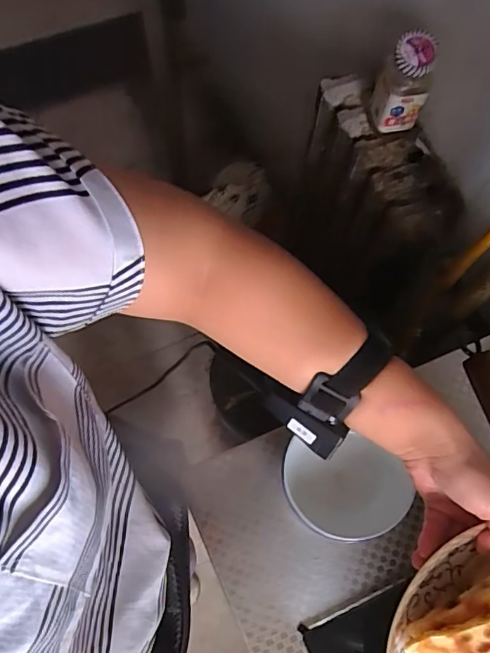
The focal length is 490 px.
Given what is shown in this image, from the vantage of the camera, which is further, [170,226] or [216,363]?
[216,363]

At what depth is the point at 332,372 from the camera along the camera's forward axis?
330mm

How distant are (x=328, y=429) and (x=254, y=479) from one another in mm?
221

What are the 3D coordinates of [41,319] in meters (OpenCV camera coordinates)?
(-0.109, -0.001, 0.278)

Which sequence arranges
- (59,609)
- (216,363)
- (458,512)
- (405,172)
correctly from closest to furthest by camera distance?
(59,609)
(458,512)
(405,172)
(216,363)

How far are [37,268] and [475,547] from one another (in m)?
0.34

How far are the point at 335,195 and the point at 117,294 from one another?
701 mm

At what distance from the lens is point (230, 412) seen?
3.316 feet

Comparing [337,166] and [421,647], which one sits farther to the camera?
[337,166]

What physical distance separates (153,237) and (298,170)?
804 mm

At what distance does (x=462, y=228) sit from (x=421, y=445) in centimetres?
50.5

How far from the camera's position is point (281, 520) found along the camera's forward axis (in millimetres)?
532

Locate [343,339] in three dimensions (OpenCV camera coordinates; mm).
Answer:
(67, 11, 326)

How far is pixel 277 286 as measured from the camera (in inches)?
12.76

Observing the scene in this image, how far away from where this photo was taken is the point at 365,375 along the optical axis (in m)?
0.33

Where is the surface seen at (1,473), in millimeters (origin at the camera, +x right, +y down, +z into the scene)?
(-107, 67, 216)

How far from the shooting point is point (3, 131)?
0.22 meters

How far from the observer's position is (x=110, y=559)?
1.207 ft

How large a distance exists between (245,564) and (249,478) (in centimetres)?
9.6

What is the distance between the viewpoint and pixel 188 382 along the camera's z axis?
137.2 centimetres

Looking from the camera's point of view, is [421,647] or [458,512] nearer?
[421,647]

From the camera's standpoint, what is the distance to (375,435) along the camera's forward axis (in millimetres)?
344

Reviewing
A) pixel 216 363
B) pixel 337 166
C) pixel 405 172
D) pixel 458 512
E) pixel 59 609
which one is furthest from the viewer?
pixel 216 363
